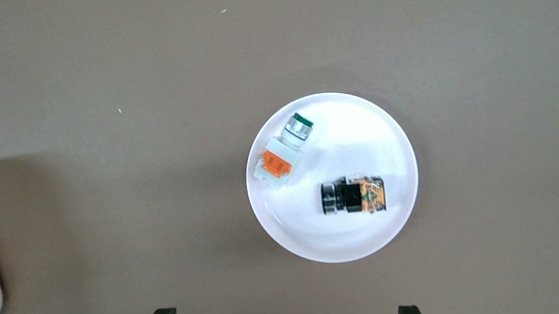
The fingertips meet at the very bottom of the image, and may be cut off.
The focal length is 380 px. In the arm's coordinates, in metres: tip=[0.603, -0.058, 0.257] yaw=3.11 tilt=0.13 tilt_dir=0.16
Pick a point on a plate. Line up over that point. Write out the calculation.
Plate: pixel (356, 141)
Spot straight below the gripper: (328, 202)
Error right in the image: about 0.028 m
Error up in the image: about 0.062 m
Image right, in the arm's axes = (cos(yaw), sin(yaw)) = (cos(3.11), sin(3.11)) = (-1.000, 0.032)
Image up, in the arm's axes = (-sin(yaw), cos(yaw)) = (-0.032, -1.000)
Move = error right * image right + error up * image up = 0.028 * (-1.000, 0.032) + 0.062 * (-0.032, -1.000) = (-0.030, -0.061) m
Target = tip + move = (0.603, -0.058) + (-0.030, -0.061) = (0.573, -0.119) m
Distance to move = sqrt((-0.030)^2 + (-0.061)^2) = 0.068 m
Already lined up (within 0.02 m)? 0.068 >= 0.02, so no
